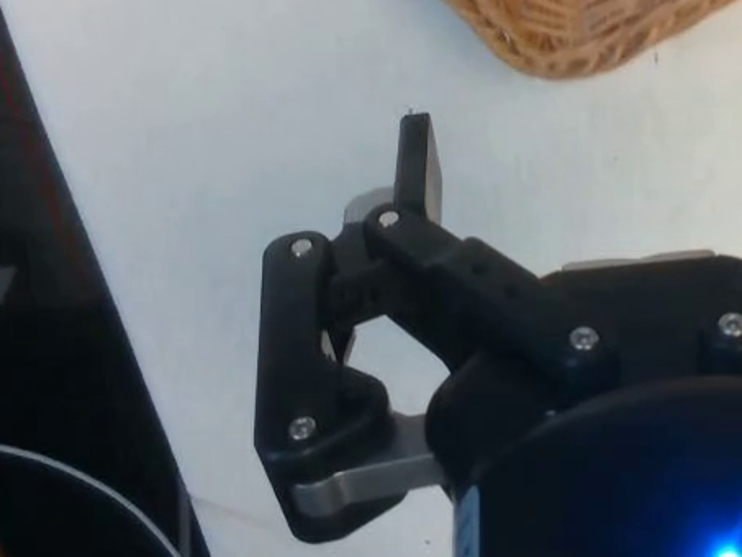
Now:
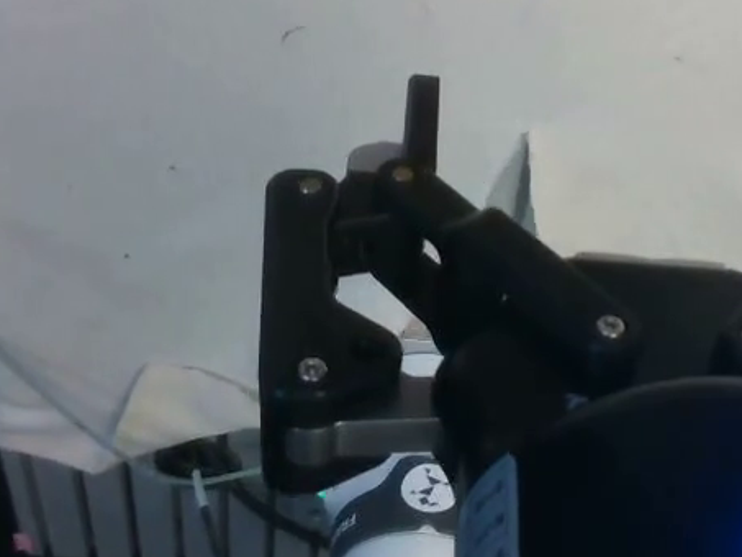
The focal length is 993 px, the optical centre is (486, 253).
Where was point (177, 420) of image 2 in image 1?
out of view
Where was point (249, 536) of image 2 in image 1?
out of view
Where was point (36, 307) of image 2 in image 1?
out of view
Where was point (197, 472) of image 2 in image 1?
out of view
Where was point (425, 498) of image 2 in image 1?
out of view
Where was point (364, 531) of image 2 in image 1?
out of view
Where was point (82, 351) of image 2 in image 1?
out of view
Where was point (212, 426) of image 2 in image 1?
out of view
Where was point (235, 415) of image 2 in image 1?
out of view
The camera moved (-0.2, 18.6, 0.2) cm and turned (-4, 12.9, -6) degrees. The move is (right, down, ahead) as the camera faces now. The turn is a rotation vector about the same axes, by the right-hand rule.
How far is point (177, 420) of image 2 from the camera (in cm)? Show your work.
Match in image 1: out of view, so can't triangulate
Estimated depth ≈ 77.6 cm
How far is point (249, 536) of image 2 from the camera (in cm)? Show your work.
Match in image 1: out of view, so can't triangulate
Estimated depth ≈ 90.2 cm
